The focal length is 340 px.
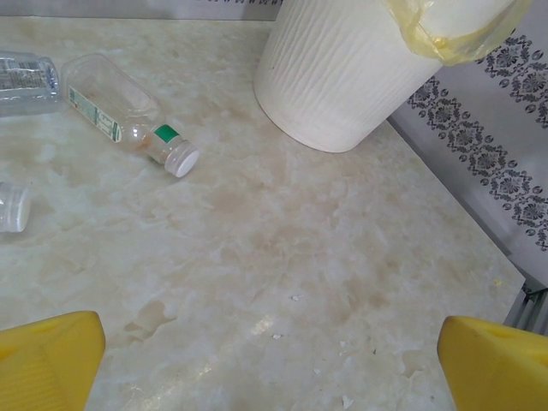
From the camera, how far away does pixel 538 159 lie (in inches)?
22.38

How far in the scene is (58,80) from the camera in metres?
0.365

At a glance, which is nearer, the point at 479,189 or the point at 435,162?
the point at 479,189

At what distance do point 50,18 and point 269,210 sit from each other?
393mm

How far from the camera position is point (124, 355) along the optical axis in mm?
283

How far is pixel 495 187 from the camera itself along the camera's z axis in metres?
0.629

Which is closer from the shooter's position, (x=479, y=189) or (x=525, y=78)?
(x=525, y=78)

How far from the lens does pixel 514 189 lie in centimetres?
60.8

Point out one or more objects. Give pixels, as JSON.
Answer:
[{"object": "clear bottle", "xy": [129, 120]}]

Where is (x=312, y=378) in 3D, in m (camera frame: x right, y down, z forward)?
(0.045, 0.173, 0.341)

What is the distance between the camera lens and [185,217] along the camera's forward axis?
377 millimetres

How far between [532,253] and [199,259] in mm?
623

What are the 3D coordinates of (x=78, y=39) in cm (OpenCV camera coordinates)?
(-25.7, -22.8, 45.1)

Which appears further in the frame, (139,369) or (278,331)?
(278,331)

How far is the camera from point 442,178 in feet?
2.276

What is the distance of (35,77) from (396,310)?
49.1 cm

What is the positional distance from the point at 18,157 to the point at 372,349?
43.1 centimetres

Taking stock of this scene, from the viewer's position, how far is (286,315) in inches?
14.39
